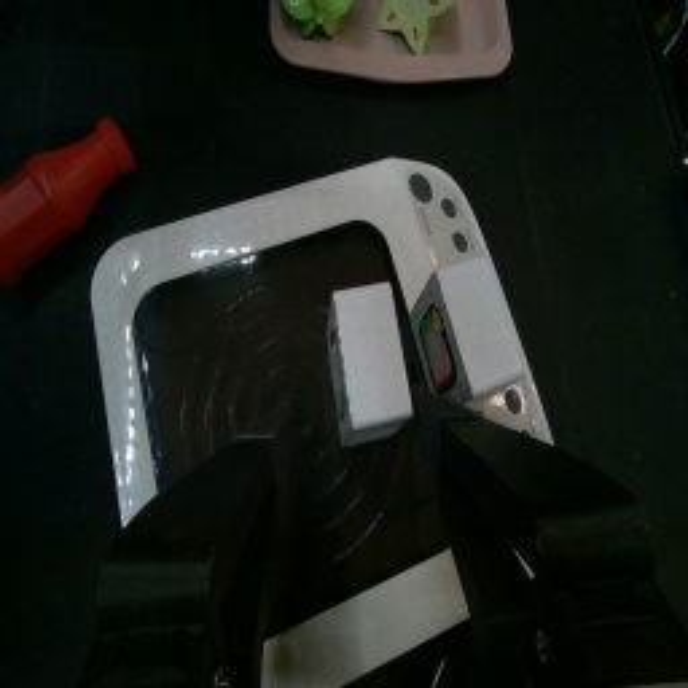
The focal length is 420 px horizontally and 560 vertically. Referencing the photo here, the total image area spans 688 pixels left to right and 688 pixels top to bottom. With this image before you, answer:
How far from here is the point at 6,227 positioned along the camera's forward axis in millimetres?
143

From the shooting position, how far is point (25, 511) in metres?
0.144

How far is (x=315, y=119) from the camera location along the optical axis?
194 mm

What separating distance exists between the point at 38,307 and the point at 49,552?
0.068m

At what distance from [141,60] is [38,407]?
12.1 centimetres

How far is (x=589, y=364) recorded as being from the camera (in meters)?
0.190

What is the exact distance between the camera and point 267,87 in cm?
19.4

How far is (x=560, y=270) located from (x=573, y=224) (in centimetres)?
2.1

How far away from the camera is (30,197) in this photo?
14.6 centimetres

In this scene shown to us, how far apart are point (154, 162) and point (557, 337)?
18.7 centimetres

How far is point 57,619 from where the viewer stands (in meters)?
0.139

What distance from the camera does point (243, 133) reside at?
18.7 cm

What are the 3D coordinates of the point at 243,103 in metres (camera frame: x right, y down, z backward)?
(-0.046, -0.083, -0.190)

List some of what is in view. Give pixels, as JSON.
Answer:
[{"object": "grey round plate", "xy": [270, 374]}]

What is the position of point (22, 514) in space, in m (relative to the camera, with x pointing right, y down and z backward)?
(-0.111, 0.043, -0.144)
